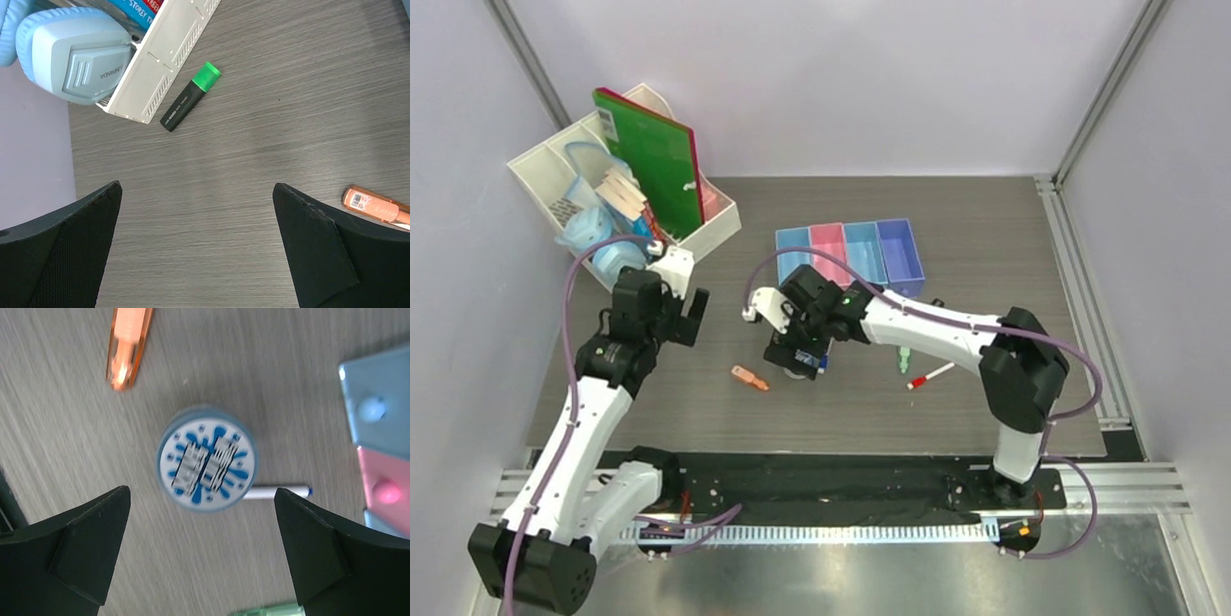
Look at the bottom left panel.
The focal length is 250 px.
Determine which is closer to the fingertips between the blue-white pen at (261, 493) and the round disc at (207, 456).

The round disc

